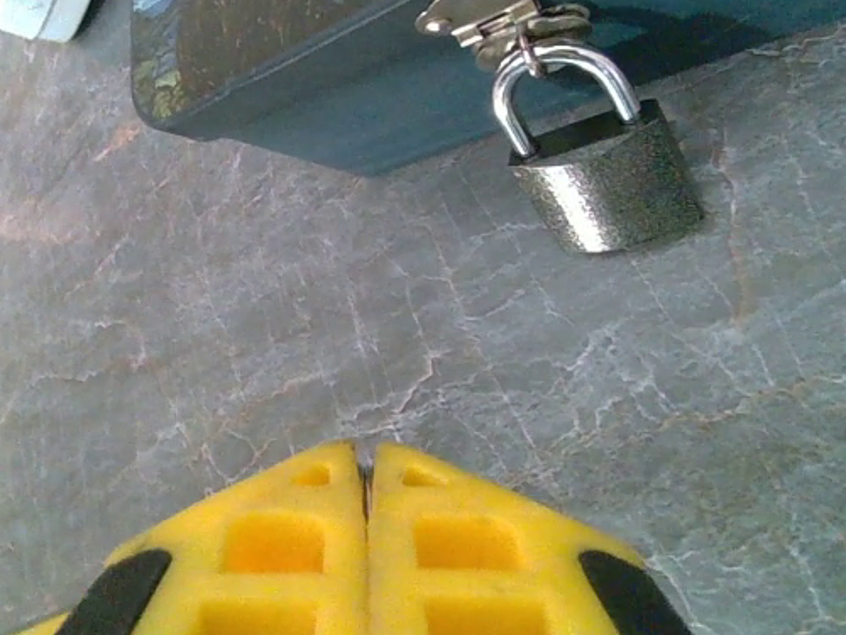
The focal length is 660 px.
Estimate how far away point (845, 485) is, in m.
0.121
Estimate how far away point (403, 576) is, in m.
0.060
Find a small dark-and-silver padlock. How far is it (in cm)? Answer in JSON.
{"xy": [604, 176], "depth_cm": 13.3}
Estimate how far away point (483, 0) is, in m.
0.107
